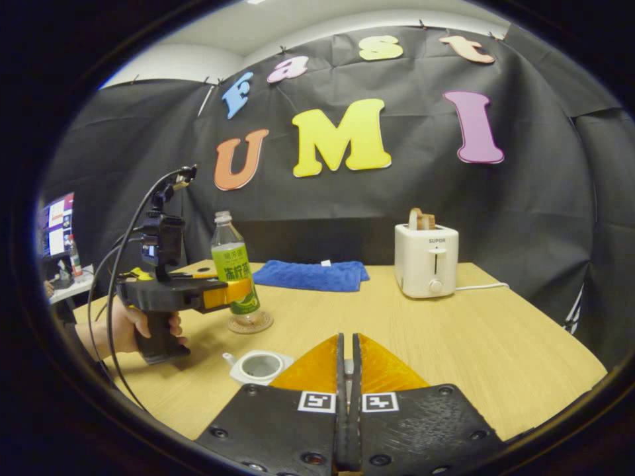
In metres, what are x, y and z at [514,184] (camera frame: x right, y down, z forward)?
(0.568, -0.193, 0.396)

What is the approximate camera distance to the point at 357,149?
2.087 ft

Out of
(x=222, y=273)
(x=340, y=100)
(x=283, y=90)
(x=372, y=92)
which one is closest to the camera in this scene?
(x=222, y=273)

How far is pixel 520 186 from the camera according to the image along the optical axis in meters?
0.38

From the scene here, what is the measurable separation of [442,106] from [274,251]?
84.9cm

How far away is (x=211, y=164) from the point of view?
93.1 cm

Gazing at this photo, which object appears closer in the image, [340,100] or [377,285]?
[377,285]

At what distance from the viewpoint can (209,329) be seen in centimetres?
32.8

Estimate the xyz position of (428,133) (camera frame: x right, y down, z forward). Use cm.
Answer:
(32.3, -37.5, 50.7)

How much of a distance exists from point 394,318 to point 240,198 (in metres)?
0.78

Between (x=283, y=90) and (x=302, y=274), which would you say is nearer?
(x=302, y=274)

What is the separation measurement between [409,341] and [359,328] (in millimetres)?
91

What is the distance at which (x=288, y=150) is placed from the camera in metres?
0.76

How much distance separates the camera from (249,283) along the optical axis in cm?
30.5

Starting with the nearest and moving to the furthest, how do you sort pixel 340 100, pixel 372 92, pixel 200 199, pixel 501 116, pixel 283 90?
pixel 501 116 → pixel 372 92 → pixel 340 100 → pixel 283 90 → pixel 200 199

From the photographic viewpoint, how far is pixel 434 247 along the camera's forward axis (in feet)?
1.21

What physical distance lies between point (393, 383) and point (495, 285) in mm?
491

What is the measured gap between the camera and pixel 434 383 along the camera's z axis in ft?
0.51

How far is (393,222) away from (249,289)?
0.48 m

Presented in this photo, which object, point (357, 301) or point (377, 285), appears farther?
point (377, 285)

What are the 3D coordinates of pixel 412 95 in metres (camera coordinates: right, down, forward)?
(0.295, -0.568, 0.511)

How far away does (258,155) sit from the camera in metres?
0.81

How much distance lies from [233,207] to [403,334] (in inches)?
33.11
